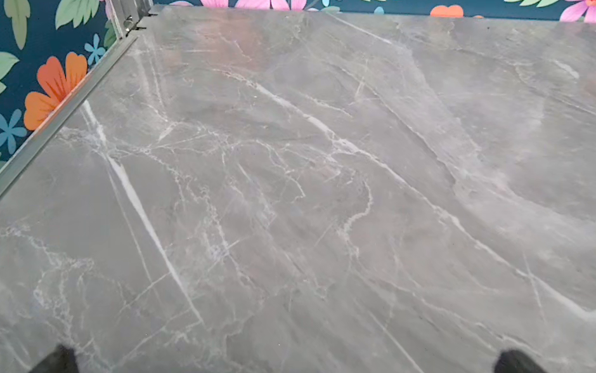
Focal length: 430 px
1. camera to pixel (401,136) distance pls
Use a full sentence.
Seen from the camera, pixel (401,136) lies at a depth of 28.4 cm.
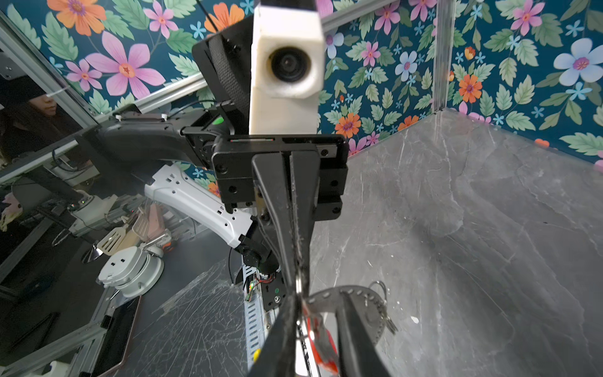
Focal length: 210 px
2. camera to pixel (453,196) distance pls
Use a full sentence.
Seen from the camera, pixel (453,196) lies at a depth of 53.0 cm.
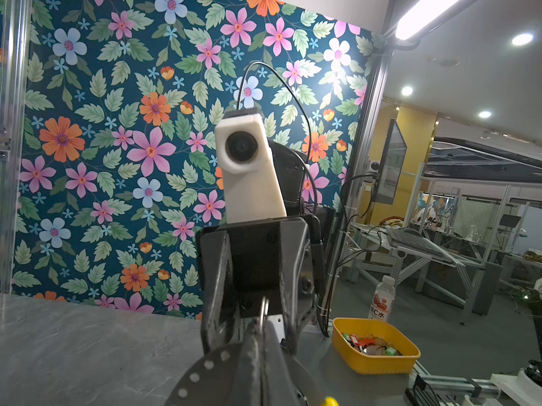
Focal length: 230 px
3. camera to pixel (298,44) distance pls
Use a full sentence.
Seen from the camera, pixel (298,44) lies at a depth of 69.9 cm.
